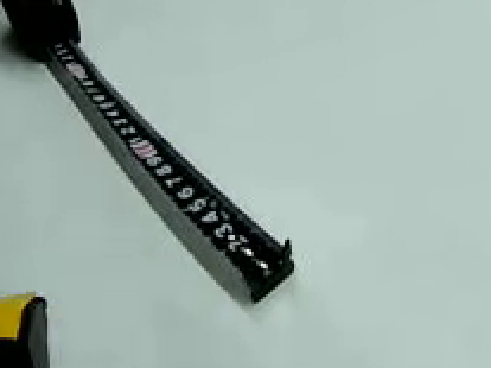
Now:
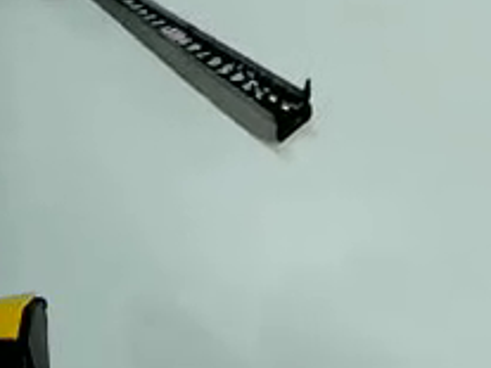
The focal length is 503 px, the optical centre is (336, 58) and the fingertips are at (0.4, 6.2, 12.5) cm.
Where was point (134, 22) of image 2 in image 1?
[100, 123]
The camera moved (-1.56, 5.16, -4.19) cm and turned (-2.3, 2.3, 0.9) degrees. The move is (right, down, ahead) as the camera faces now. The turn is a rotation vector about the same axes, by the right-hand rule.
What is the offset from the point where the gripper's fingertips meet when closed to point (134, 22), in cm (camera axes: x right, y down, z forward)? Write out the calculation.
Match in image 1: (100, 123)
Lens distortion: too large to triangulate
Estimated depth ≈ 30.2 cm
Right of the camera ≈ -12.9 cm
Down from the camera ≈ -2.3 cm
From the fingertips = (right, down, depth) - fingertips = (-12.9, -2.3, 30.2) - (0.4, 6.2, 12.5) = (-13.3, -8.5, 17.7) cm
Between the fingers? no
